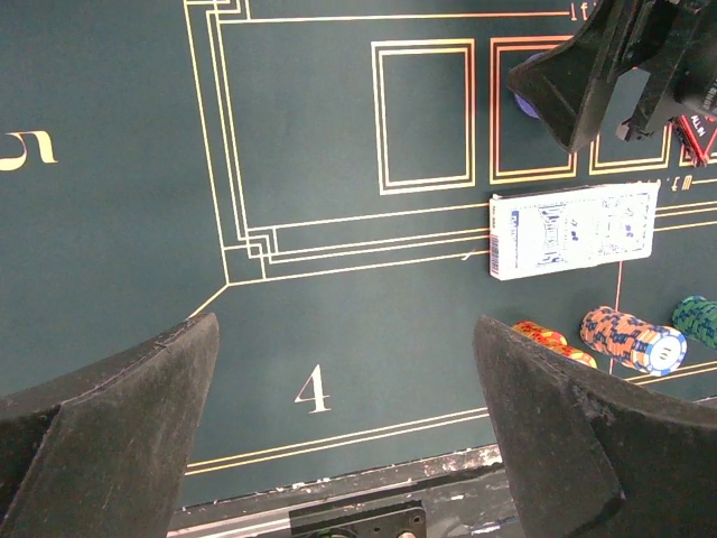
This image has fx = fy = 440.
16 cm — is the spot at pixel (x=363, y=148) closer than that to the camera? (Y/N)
N.

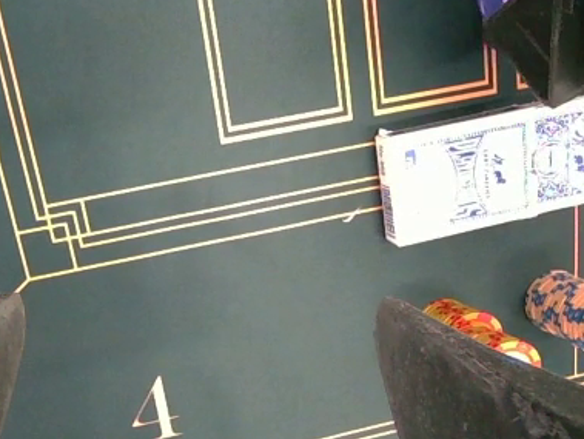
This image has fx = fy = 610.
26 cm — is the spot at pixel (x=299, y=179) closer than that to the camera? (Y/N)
N.

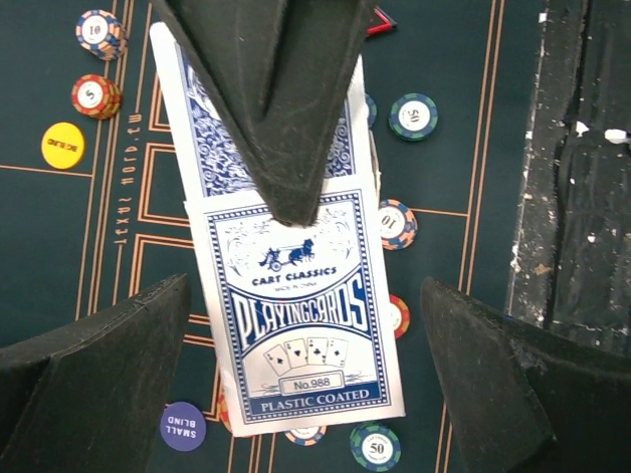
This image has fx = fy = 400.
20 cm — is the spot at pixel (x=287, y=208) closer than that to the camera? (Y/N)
Y.

